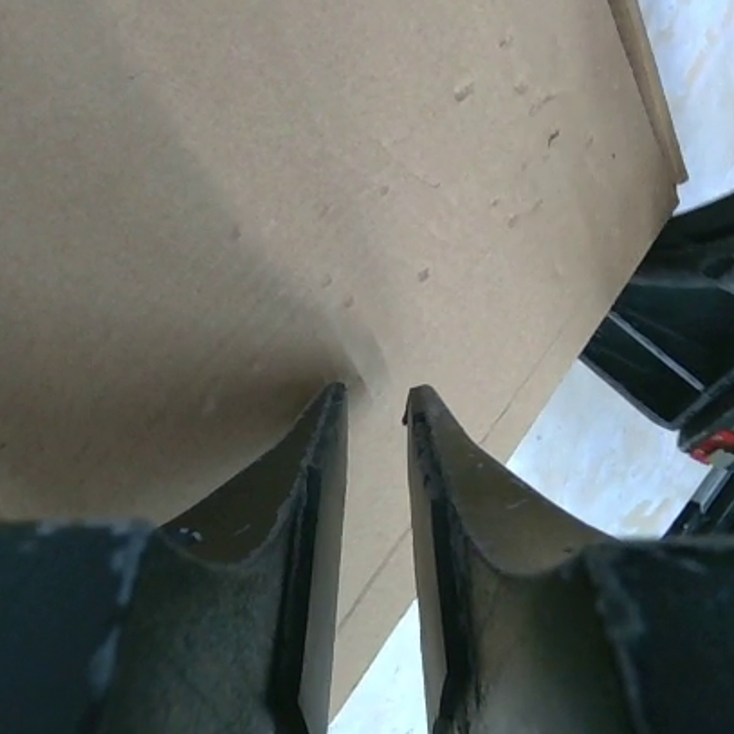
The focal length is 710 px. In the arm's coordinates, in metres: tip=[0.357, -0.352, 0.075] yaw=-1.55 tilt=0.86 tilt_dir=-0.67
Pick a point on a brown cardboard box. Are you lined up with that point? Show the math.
Brown cardboard box: at (163, 157)
Spot straight below the gripper: (353, 388)
Gap right in the picture ≈ -0.041 m
Gap up in the picture ≈ 0.052 m
Picture right, in the arm's axes = (cos(yaw), sin(yaw)) = (cos(-1.55), sin(-1.55)) = (0.021, -1.000)
Picture up, in the arm's axes = (-sin(yaw), cos(yaw)) = (1.000, 0.021)
Move = gap right * picture right + gap up * picture up = -0.041 * (0.021, -1.000) + 0.052 * (1.000, 0.021) = (0.051, 0.042) m
Target = tip + move = (0.357, -0.352) + (0.051, 0.042) = (0.408, -0.310) m
Length of the move = sqrt(0.051^2 + 0.042^2) = 0.066 m
Lined up (within 0.02 m)? 0.066 >= 0.02, so no
